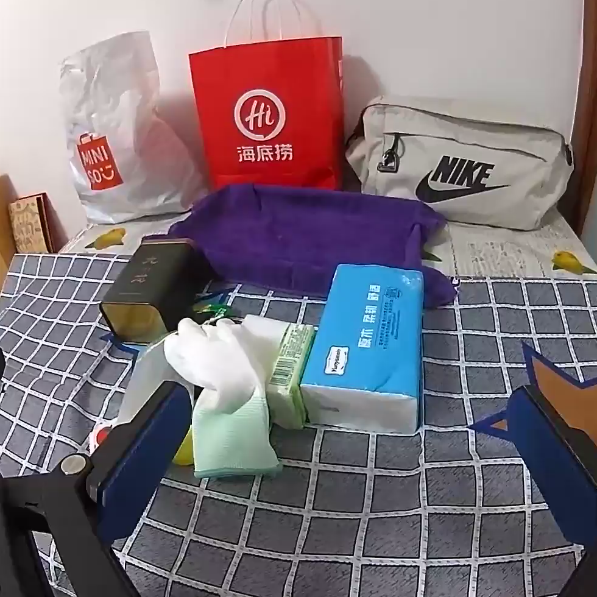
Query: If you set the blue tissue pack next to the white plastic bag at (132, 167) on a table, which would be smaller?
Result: the blue tissue pack
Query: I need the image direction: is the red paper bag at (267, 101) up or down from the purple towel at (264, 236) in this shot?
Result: up
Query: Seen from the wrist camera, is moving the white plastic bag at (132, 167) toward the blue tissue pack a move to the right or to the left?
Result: right
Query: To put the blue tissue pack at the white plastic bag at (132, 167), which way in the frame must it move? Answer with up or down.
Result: up
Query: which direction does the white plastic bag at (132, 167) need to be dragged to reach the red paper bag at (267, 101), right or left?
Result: right
